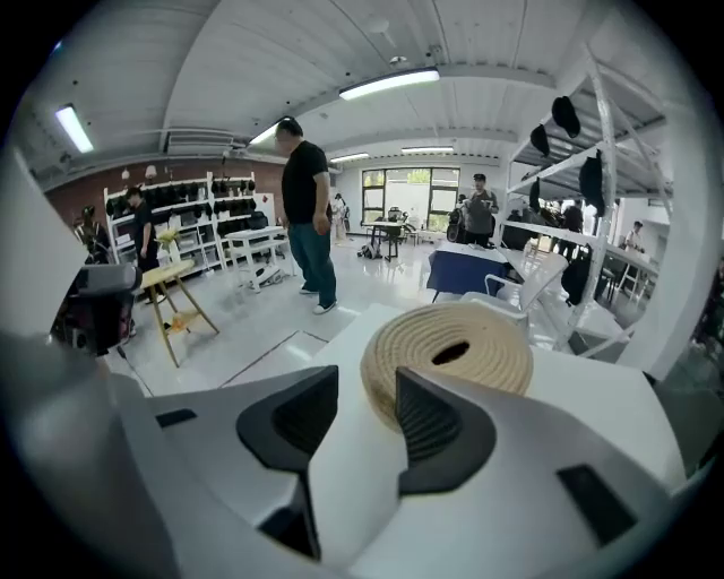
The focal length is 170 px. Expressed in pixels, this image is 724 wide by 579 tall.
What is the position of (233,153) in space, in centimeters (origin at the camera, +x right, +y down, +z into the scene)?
(-302.0, -296.7, 265.8)

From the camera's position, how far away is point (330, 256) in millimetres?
3699

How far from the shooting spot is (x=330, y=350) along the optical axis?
0.294 meters

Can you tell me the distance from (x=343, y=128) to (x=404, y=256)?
10.574 feet

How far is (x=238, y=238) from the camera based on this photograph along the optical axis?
70.31 inches

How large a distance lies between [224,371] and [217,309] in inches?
44.44

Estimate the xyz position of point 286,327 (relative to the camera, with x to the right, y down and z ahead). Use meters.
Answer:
(-0.768, 0.404, 1.502)

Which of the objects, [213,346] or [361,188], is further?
[361,188]

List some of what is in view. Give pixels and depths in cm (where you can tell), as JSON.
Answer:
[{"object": "standing person", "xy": [303, 209], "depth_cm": 128.8}, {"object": "box", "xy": [453, 353], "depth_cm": 19.0}, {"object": "wooden stool", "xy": [170, 292]}]

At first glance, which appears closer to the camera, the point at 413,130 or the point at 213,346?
the point at 213,346

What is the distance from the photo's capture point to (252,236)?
6.002ft

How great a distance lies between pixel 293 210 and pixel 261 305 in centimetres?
118.5

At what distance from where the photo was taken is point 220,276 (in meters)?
2.665

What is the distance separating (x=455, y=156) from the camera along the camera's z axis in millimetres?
4051

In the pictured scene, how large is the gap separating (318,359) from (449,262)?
61.21 inches

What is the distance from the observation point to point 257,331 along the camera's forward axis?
4.657 feet

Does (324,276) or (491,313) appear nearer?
(491,313)

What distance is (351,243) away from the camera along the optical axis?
187.62 inches
